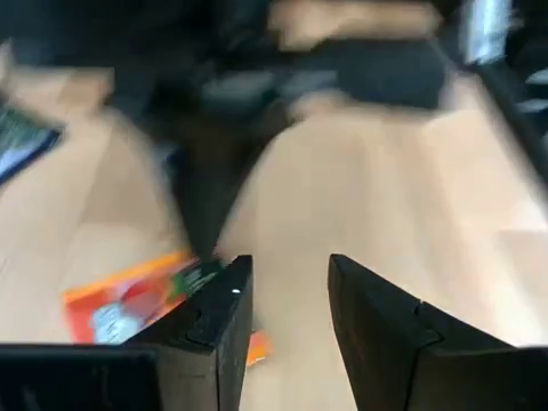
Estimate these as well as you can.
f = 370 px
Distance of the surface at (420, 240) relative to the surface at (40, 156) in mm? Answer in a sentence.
From the surface at (40, 156) to the surface at (420, 240) it is 234 millimeters.
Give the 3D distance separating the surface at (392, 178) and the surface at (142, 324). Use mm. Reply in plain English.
Straight-line distance, the surface at (392, 178) to the surface at (142, 324): 173 millimeters.
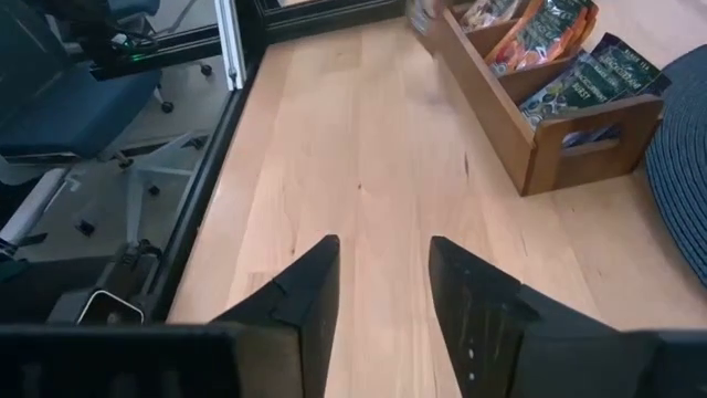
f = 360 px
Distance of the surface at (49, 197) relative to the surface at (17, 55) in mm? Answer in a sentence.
From the surface at (17, 55) to the surface at (49, 197) it is 817 millimeters.
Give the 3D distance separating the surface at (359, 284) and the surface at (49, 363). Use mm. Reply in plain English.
Straight-line distance, the surface at (359, 284) to the surface at (49, 363): 216 millimeters.
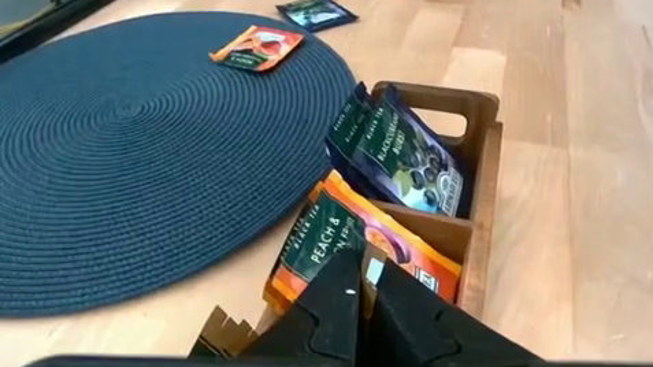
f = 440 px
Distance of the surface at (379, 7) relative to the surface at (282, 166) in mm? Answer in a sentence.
From the surface at (282, 166) to the surface at (379, 7) it is 280 millimeters.
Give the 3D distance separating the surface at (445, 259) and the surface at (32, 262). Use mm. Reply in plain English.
Straight-line distance, the surface at (445, 259) to the surface at (32, 262): 235 millimeters.
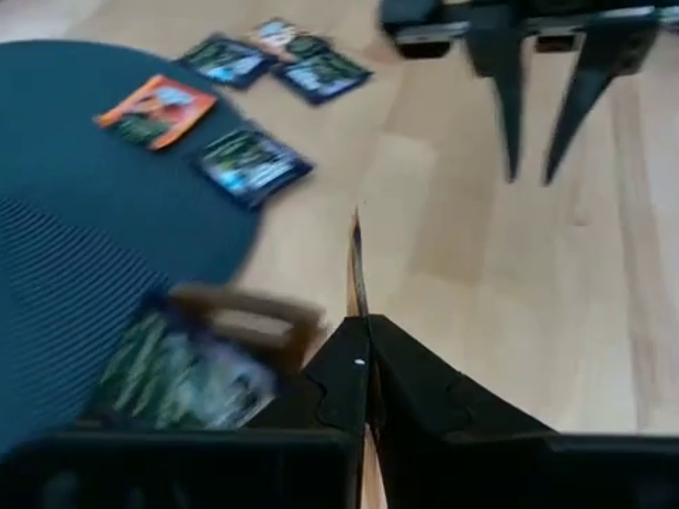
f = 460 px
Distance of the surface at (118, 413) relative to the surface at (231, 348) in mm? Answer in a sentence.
From the surface at (231, 348) to the surface at (118, 413) it is 59 millimeters.
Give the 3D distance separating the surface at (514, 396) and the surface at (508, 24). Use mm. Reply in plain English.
Straight-line distance, the surface at (514, 396) to the surface at (508, 24): 198 millimeters.
